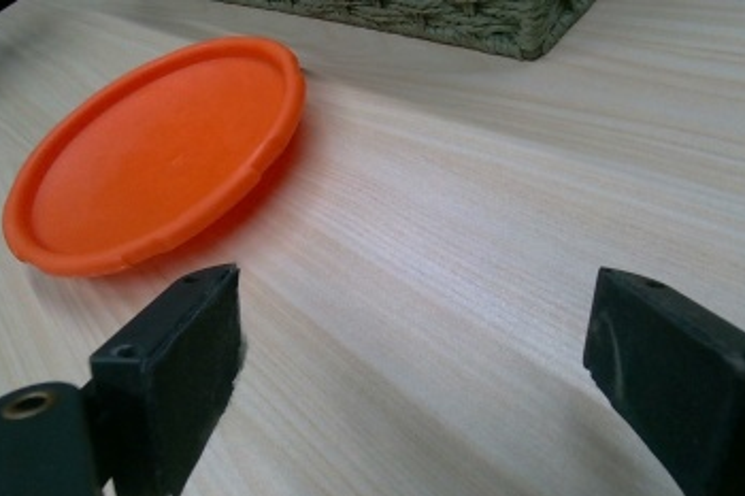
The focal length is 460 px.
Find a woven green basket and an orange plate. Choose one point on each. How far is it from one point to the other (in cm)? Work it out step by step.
Woven green basket: pixel (505, 26), depth ≈ 18.9 cm
Orange plate: pixel (162, 150), depth ≈ 23.2 cm
Gap in the image plane ≈ 16.5 cm
Depth gap = 23.2 - 18.9 = 4.3 cm
Distance = √(gap in the image plane² + depth gap²) = √(16.5² + 4.3²) = 17.1 cm
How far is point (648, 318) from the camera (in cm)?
7.7
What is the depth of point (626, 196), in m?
0.14
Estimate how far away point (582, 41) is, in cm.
19.1
